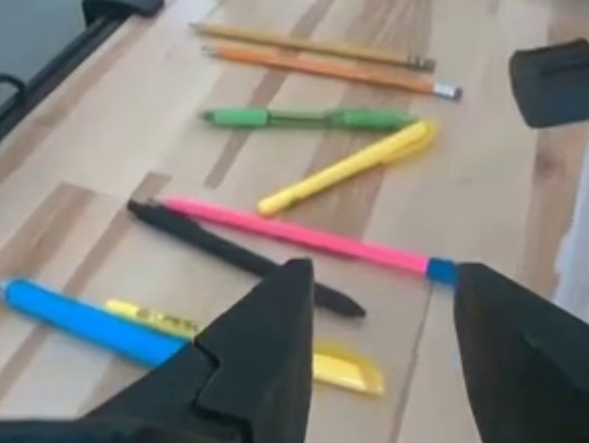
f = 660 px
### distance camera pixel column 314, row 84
46.1 cm, roughly.

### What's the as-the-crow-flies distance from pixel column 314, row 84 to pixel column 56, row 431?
About 43.8 cm apart.

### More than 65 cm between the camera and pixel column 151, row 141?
No.

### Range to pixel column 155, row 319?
About 31.9 cm from the camera.

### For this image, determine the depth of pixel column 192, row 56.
Around 48.1 cm.

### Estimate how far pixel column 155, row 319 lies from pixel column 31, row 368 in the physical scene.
It comes to 5.8 cm.

